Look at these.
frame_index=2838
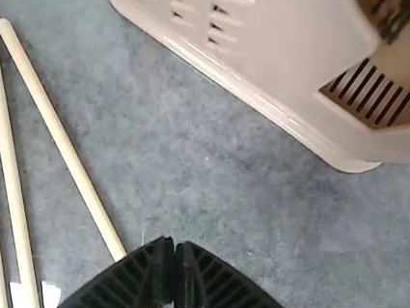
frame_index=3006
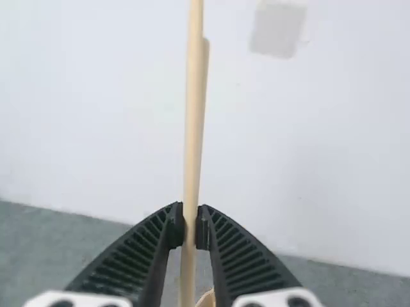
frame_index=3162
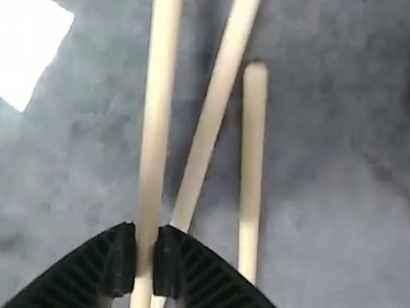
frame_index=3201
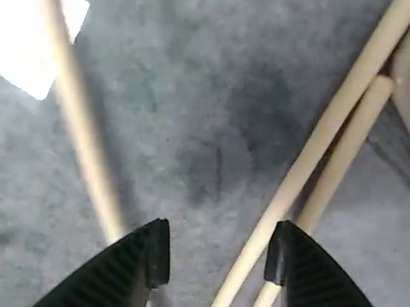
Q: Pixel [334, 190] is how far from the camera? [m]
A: 0.128 m
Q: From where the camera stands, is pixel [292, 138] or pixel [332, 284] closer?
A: Pixel [332, 284]
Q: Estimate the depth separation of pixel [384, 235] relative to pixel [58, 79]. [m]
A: 0.026 m
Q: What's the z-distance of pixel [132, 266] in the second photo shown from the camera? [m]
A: 0.087 m
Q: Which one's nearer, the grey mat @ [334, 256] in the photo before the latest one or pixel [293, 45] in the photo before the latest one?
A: Pixel [293, 45] in the photo before the latest one
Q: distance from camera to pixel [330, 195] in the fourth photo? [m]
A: 0.129 m
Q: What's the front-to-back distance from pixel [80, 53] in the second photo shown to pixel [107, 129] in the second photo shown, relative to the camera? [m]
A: 0.061 m
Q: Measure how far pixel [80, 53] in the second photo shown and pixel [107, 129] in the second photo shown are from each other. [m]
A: 0.118 m
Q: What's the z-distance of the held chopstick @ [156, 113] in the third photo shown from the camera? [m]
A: 0.116 m
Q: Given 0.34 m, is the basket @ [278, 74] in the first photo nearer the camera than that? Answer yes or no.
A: Yes
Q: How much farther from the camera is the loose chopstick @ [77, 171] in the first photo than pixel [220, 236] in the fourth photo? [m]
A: 0.046 m
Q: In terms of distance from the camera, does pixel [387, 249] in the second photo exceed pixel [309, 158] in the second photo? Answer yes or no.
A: Yes
